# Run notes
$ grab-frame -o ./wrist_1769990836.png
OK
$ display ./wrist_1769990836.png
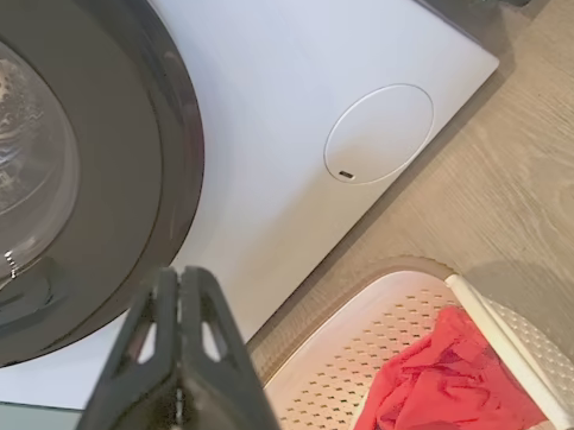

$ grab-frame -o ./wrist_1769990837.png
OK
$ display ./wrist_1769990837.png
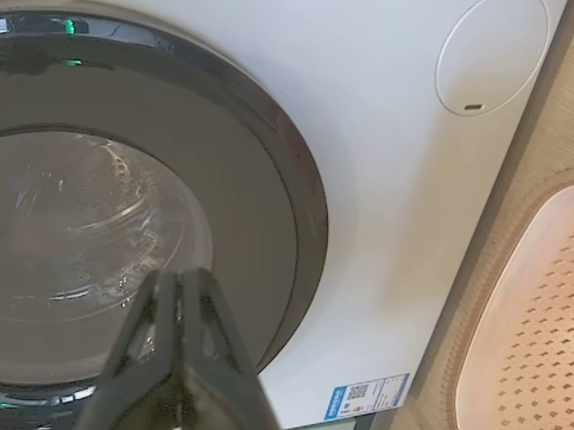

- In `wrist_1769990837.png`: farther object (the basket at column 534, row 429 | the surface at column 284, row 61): the basket at column 534, row 429
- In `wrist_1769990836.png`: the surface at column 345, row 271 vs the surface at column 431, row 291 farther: the surface at column 345, row 271
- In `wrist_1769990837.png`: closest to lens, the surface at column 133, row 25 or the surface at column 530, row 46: the surface at column 133, row 25
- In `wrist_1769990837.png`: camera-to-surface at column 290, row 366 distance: 26 inches
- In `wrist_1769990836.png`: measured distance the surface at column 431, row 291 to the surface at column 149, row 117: 10 inches
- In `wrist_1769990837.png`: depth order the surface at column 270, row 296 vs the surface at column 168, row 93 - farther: the surface at column 270, row 296
